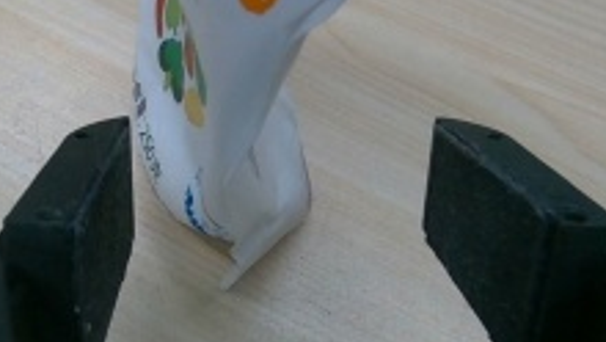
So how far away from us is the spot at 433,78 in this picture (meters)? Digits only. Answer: 0.213
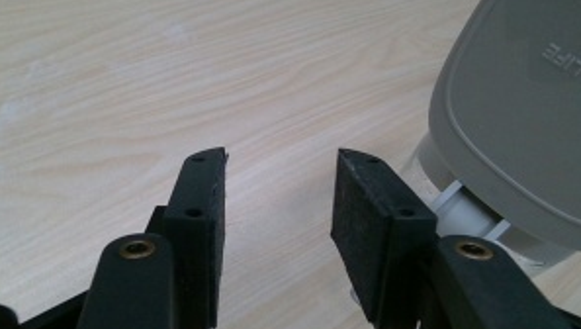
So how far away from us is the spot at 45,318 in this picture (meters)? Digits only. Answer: 0.066
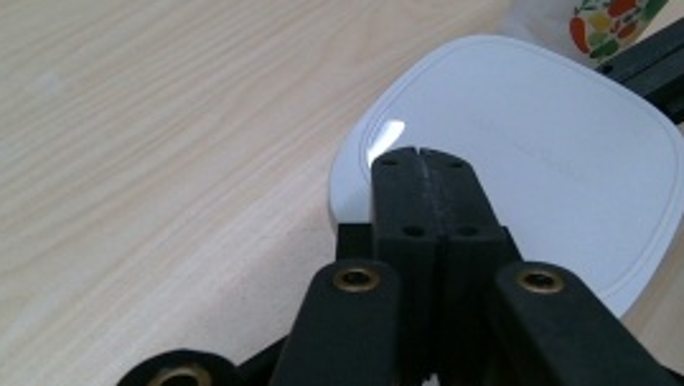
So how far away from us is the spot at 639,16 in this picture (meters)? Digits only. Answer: 0.255
